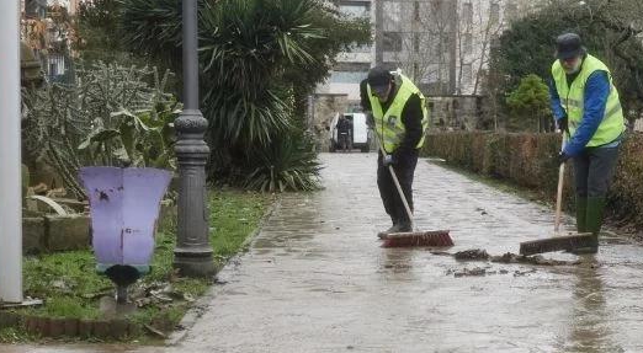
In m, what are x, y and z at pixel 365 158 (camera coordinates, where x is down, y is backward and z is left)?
(-0.66, -49.59, -1.58)

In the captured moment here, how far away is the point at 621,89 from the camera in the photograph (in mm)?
28129

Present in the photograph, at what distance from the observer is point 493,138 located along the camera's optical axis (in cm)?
2773

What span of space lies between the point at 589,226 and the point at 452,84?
65863 millimetres

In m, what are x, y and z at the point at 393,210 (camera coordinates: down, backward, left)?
(0.36, -14.37, -0.76)

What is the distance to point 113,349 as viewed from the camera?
7348 millimetres

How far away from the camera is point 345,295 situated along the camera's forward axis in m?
9.50

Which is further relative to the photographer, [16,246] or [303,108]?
[303,108]

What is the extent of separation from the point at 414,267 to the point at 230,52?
34.3 ft

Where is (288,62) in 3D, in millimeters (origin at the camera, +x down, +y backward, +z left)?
(-1762, -21304, 503)

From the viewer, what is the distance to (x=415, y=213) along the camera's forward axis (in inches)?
673

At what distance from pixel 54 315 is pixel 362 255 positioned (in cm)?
468

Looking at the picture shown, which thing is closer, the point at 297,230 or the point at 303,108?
the point at 297,230

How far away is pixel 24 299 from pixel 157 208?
1.13m

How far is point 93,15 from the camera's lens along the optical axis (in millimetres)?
29544

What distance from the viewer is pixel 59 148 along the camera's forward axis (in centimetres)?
1424

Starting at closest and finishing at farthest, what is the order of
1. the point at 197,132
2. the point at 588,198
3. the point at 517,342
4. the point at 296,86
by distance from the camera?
the point at 517,342 → the point at 197,132 → the point at 588,198 → the point at 296,86

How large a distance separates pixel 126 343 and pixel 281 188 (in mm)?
14689

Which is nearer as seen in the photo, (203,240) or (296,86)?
(203,240)

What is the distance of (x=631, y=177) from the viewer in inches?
599

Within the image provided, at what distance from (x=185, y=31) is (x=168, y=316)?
2.87m

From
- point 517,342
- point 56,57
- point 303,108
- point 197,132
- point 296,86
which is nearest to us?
point 517,342

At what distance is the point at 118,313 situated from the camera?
26.5ft
